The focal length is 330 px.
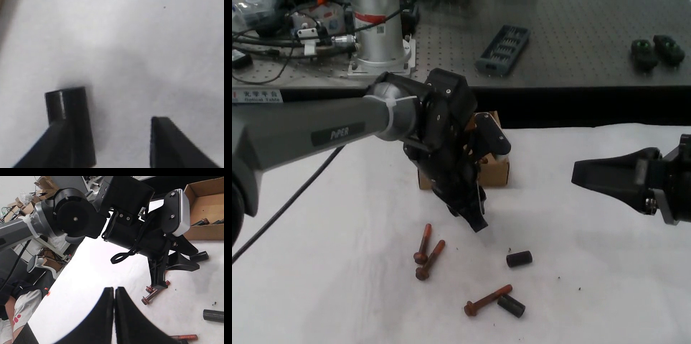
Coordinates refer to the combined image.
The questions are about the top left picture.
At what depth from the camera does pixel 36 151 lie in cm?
9.4

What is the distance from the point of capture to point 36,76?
15.5cm

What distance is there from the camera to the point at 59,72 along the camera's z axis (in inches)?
6.07

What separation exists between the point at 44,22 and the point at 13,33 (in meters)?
0.016

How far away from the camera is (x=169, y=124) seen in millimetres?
110

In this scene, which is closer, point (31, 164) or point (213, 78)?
point (31, 164)

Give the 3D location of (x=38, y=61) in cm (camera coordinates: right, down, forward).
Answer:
(-3.4, -1.1, 15.5)

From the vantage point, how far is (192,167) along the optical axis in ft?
0.278

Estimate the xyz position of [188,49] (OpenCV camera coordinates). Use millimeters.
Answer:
(35, -16, 152)

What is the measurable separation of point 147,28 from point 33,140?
74mm

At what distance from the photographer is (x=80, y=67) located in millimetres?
154

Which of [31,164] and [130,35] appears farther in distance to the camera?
[130,35]

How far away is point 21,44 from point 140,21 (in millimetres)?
57

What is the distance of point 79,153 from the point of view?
0.138 m

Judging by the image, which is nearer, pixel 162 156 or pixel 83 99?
pixel 162 156

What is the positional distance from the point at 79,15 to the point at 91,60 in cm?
2.2

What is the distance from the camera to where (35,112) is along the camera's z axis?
155mm

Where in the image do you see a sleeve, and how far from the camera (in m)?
(77, 106), 0.139 m
